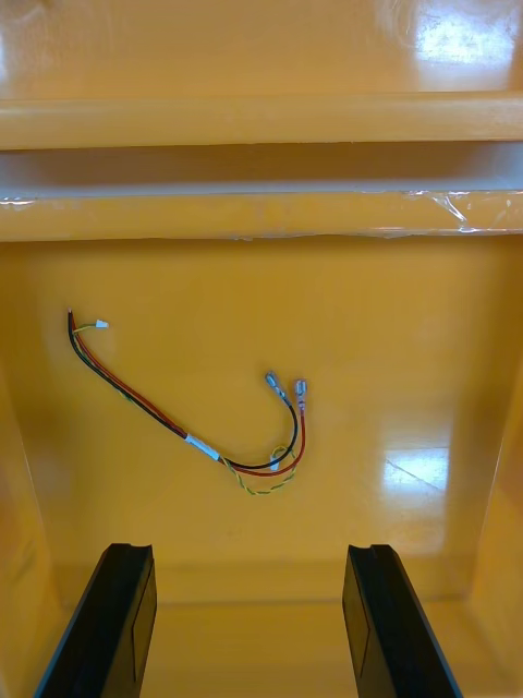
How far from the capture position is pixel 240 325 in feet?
0.789

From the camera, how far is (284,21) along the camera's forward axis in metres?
0.188

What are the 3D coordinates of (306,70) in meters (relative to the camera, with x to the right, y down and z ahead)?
(0.025, -0.127, 0.195)

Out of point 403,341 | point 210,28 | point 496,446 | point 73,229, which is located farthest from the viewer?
point 496,446

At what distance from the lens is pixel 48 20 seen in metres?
0.186

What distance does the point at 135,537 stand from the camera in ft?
0.982

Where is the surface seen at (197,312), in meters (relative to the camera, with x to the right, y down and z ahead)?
(-0.030, -0.020, 0.238)

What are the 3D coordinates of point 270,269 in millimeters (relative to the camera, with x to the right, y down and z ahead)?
(10, -42, 229)

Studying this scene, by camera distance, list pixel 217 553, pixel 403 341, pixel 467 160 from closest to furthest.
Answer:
pixel 467 160, pixel 403 341, pixel 217 553

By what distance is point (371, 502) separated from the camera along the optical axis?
28.8 centimetres

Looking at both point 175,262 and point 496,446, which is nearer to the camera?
point 175,262

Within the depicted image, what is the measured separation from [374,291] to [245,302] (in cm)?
7.0

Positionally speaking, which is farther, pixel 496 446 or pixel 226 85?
pixel 496 446

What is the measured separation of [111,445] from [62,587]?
13.4 centimetres

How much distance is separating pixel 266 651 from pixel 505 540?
180 mm

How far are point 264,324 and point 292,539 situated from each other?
160 mm

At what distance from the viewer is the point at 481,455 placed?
0.276 m

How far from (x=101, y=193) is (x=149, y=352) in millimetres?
88

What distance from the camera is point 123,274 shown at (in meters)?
0.229

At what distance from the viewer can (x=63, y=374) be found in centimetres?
25.1

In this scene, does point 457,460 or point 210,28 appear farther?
point 457,460

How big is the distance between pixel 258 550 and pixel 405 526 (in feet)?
0.341

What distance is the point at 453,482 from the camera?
11.15 inches
